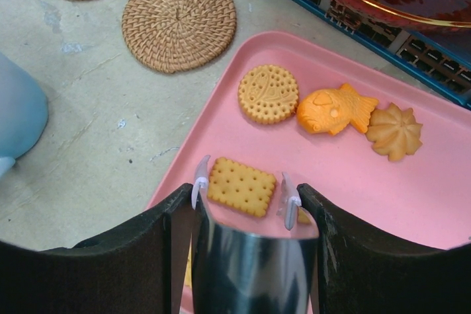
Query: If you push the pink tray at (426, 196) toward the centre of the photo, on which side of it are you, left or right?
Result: right
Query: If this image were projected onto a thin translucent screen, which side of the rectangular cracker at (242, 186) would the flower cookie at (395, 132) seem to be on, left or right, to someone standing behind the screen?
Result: left
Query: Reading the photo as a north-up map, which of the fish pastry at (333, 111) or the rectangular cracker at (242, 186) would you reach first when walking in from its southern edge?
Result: the rectangular cracker
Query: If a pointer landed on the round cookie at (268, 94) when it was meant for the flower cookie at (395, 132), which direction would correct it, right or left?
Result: right
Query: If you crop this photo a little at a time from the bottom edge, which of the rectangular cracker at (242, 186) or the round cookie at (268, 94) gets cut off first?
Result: the rectangular cracker
